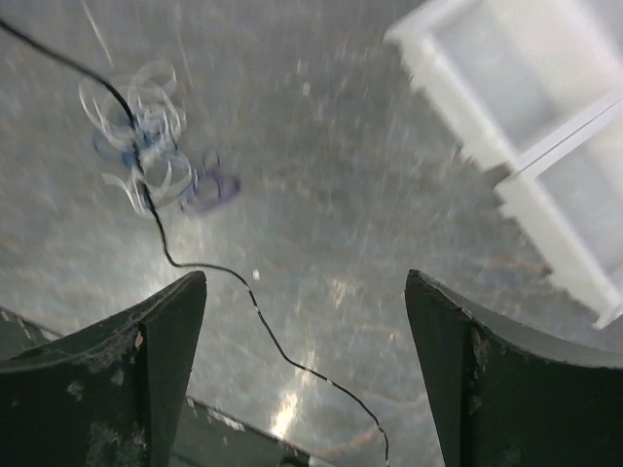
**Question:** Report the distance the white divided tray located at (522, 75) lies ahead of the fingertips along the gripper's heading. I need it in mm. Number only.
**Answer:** 298

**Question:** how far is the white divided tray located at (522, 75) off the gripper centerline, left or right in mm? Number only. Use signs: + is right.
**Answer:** 230

